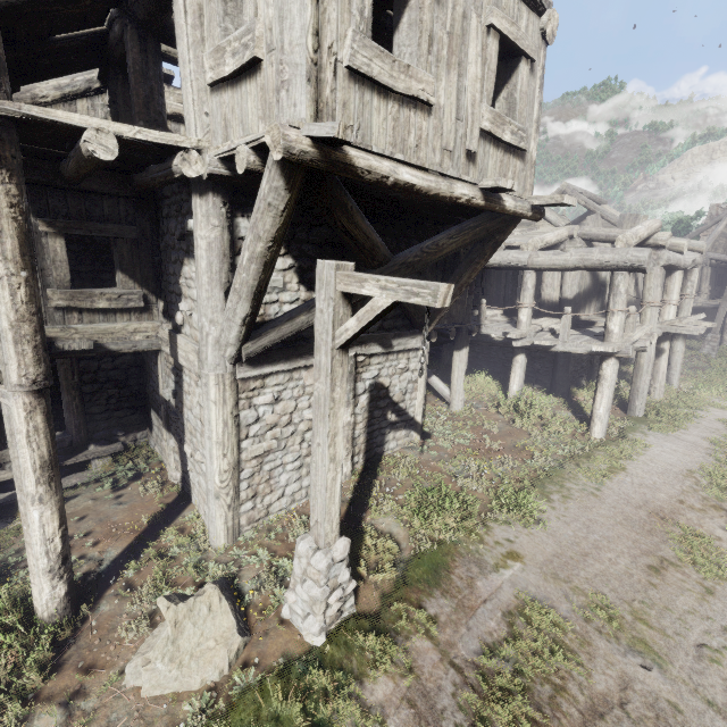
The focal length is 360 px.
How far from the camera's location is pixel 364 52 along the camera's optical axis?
143 inches

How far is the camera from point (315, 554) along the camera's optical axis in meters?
4.63

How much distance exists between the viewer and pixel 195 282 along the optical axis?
18.5 feet

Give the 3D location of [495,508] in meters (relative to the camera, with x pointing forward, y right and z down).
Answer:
(7.12, 2.59, 2.84)

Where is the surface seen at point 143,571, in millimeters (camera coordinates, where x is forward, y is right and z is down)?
(5949, -3597, 3412)

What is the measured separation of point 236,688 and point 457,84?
7957mm

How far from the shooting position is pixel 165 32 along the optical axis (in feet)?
20.5

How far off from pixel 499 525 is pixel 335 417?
13.9 feet

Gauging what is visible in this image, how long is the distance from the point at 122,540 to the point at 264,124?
23.8ft

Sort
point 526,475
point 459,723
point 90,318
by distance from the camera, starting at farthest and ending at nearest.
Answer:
point 526,475 > point 90,318 > point 459,723

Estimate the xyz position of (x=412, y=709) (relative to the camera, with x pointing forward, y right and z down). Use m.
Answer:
(3.89, 0.53, 3.70)

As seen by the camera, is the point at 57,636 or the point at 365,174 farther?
the point at 57,636

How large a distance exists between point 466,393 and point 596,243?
684cm

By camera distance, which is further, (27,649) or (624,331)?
(624,331)

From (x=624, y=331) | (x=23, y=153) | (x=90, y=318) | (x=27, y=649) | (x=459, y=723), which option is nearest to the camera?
(x=459, y=723)

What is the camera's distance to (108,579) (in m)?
5.84

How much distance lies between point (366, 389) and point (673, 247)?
11.5m

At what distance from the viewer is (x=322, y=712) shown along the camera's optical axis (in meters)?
3.91

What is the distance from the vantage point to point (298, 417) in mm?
6809

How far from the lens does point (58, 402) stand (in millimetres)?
10422

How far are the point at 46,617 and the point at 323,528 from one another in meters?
4.01

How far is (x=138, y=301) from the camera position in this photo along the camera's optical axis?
6863mm

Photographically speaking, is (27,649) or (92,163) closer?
(92,163)
